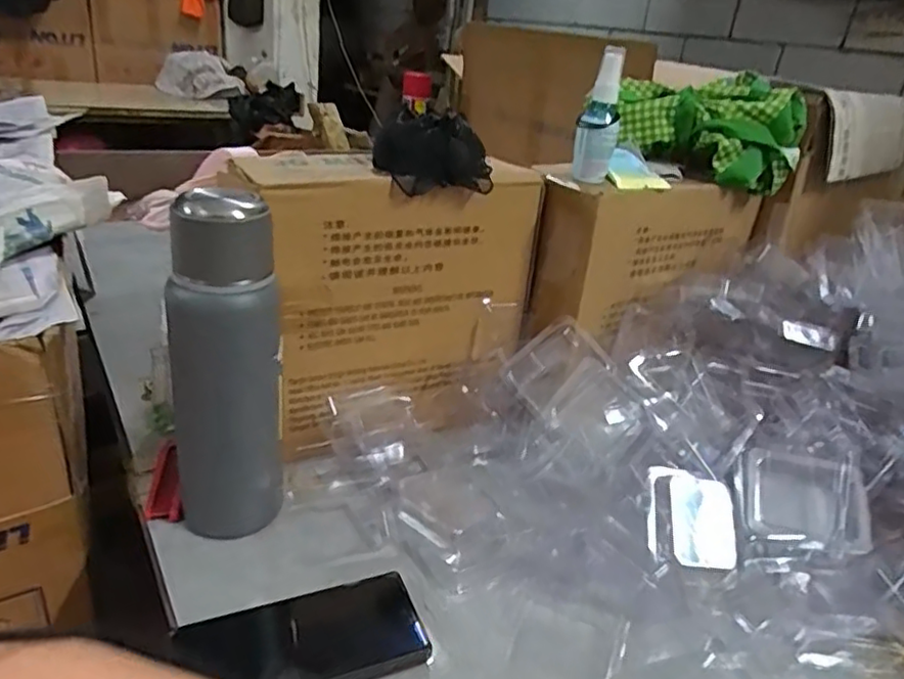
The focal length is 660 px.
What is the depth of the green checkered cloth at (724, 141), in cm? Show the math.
Opposite edges: (619, 100), (800, 143)
Physical span: about 20.7 cm
Span in pixels = sqrt((800 - 619)^2 + (143 - 100)^2) = 186 px
Distance from the camera = focal length * physical span / span in pixels = 660 * 20.7 / 186 = 73.5 cm
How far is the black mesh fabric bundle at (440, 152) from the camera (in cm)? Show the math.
Opposite edges: (372, 152), (486, 152)
Physical span: about 10.4 cm
Span in pixels = 486 - 372 = 114 px
Distance from the camera = focal length * physical span / span in pixels = 660 * 10.4 / 114 = 60.2 cm
